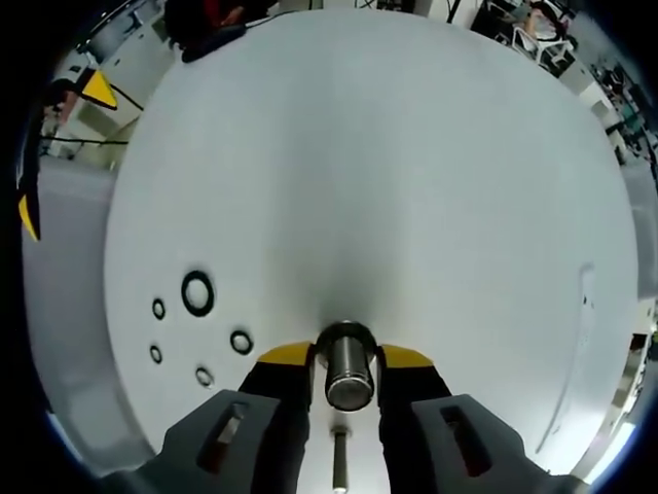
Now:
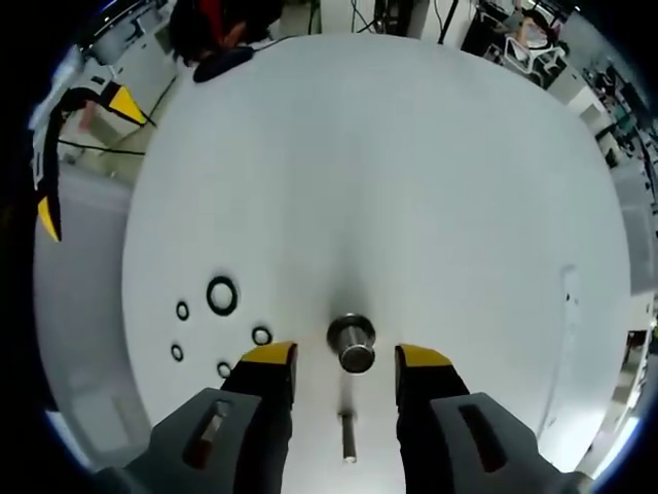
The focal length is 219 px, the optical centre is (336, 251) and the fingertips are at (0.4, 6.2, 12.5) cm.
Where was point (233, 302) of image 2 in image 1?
[210, 301]
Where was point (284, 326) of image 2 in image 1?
[269, 331]
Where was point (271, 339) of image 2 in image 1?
[253, 345]
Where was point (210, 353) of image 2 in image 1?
[188, 356]
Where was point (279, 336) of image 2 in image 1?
[261, 341]
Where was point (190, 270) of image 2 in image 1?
[170, 264]
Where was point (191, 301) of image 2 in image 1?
[167, 298]
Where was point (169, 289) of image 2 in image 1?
[149, 285]
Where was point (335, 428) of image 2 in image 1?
[328, 446]
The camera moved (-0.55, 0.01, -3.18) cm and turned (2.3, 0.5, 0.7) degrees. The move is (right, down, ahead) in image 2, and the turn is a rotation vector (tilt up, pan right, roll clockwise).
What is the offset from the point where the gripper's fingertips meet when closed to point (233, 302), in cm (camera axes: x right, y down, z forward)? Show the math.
Match in image 1: (210, 301)
Lens distortion: too large to triangulate
Depth by eye: about 16.9 cm
Right of the camera: about -8.8 cm
Down from the camera: about 4.4 cm
From the fingertips = (right, down, depth) - fingertips = (-8.8, 4.4, 16.9) - (0.4, 6.2, 12.5) = (-9.2, -1.8, 4.4) cm
Between the fingers? no
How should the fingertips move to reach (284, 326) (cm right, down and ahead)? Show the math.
Match in image 1: (269, 331)
Lens distortion: too large to triangulate
Depth by eye: about 16.5 cm
Right of the camera: about -4.2 cm
Down from the camera: about 6.0 cm
From the fingertips = (right, down, depth) - fingertips = (-4.2, 6.0, 16.5) - (0.4, 6.2, 12.5) = (-4.6, -0.2, 4.0) cm
Between the fingers? no
